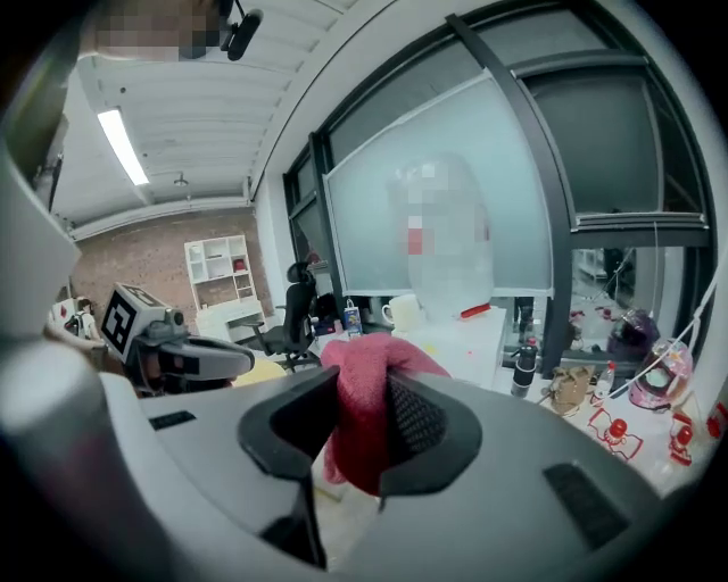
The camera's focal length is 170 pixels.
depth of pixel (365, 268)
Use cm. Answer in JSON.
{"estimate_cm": 153.1}
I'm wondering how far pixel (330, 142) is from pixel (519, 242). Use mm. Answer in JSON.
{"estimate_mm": 1999}
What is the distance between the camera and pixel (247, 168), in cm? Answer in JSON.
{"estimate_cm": 213.1}
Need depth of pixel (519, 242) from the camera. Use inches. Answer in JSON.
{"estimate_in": 26.1}
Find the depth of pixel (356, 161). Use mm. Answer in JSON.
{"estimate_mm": 1294}
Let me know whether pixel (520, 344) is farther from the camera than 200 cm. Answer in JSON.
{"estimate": false}
